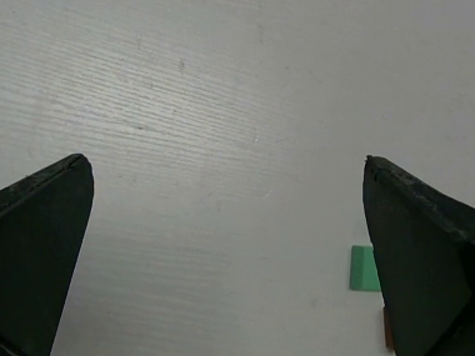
> Are my fingertips within 190 mm of the green block?
no
